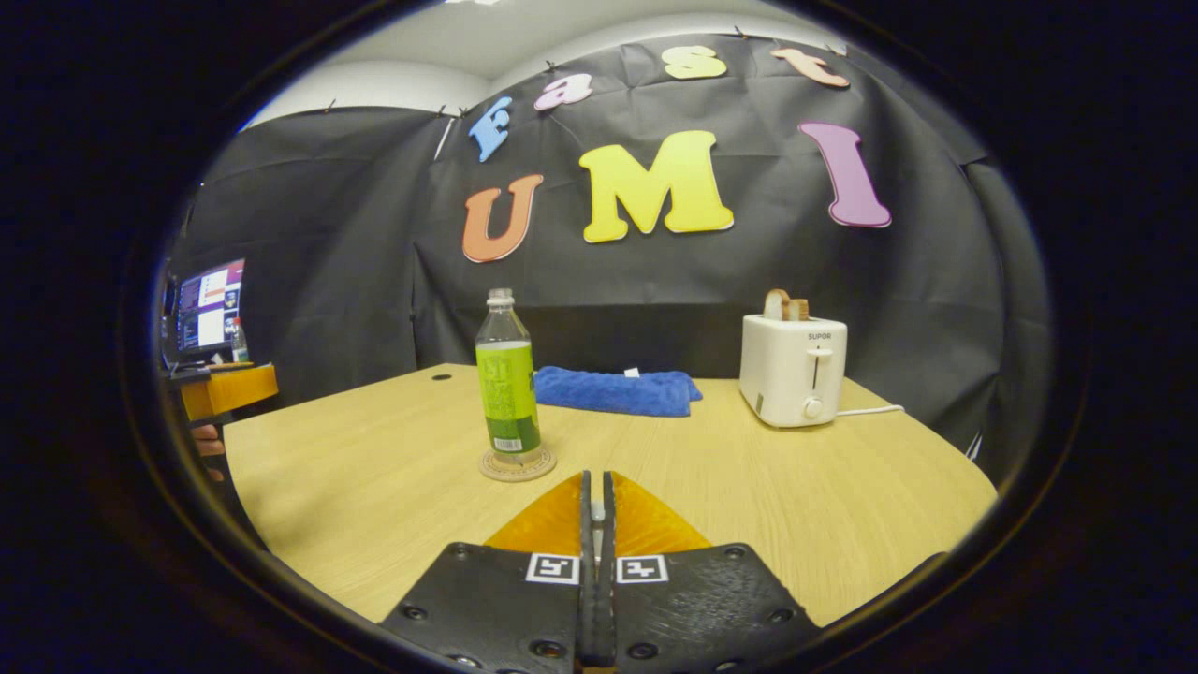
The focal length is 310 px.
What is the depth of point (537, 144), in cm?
74.3
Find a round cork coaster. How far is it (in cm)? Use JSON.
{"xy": [501, 469], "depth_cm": 31.2}
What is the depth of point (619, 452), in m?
0.36
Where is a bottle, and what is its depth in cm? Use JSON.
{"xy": [505, 343], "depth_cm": 28.8}
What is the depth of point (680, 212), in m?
0.60
